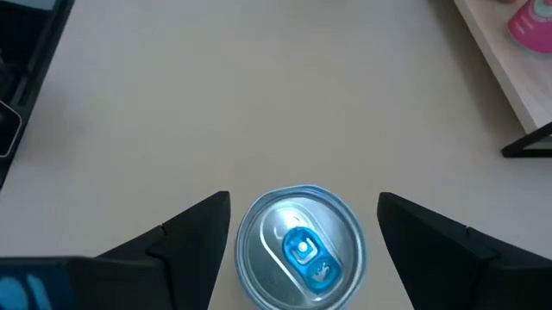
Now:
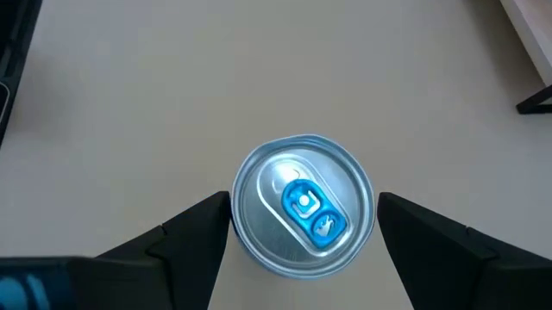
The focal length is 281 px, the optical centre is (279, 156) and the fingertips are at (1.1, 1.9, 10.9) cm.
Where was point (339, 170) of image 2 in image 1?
[339, 218]
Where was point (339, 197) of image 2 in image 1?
[335, 245]
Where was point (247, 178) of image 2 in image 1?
[252, 223]
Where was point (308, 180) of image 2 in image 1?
[307, 228]
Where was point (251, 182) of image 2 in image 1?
[255, 228]
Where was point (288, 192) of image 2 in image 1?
[288, 238]
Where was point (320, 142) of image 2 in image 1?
[322, 191]
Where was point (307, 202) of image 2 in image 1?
[305, 248]
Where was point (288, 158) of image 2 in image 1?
[290, 206]
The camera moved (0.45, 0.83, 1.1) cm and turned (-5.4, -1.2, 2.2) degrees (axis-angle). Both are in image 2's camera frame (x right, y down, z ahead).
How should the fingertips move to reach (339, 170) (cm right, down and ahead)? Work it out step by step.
Same point in image 1: (339, 218)
Lens distortion: small
Corrected for the turn = (339, 218) rotated by (5.4, 1.2, -2.2) degrees = (346, 189)
Disparity in y = 189 - 170 = 19 px
Pixels from centre = 189 - 156 = 33 px
Depth = (focal length * move down - pixels from centre * move ahead) / disparity = (281 * 0.83 - 33 * 1.1) / 19 = (233.23 - 36.3) / 19 = 196.93 / 19 = 10.4 cm
Right of the camera = (x - centre x) * depth / focal length = (339 - 279) * 10.4 / 281 = 2.2 cm
Down from the camera = (y - centre y) * depth / focal length = (170 - 156) * 10.4 / 281 = 0.5 cm
From the fingertips = (right, down, depth) - fingertips = (2.2, 0.5, 10.4) - (1.1, 1.9, 10.9) = (1.1, -1.4, -0.5) cm
Would the fingertips close on that exact spot? maybe
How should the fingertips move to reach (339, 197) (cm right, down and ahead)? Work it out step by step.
Same point in image 1: (335, 245)
Lens distortion: small
Corrected for the turn = (335, 245) rotated by (5.4, 1.2, -2.2) degrees = (343, 215)
Disparity in y = 215 - 197 = 18 px
Pixels from centre = 215 - 156 = 59 px
Depth = (focal length * move down - pixels from centre * move ahead) / disparity = (281 * 0.83 - 59 * 1.1) / 18 = (233.23 - 64.9) / 18 = 168.33 / 18 = 9.4 cm
Right of the camera = (x - centre x) * depth / focal length = (339 - 279) * 9.4 / 281 = 2.0 cm
Down from the camera = (y - centre y) * depth / focal length = (197 - 156) * 9.4 / 281 = 1.4 cm
From the fingertips = (right, down, depth) - fingertips = (2.0, 1.4, 9.4) - (1.1, 1.9, 10.9) = (0.9, -0.5, -1.5) cm
Would the fingertips close on that exact spot? maybe
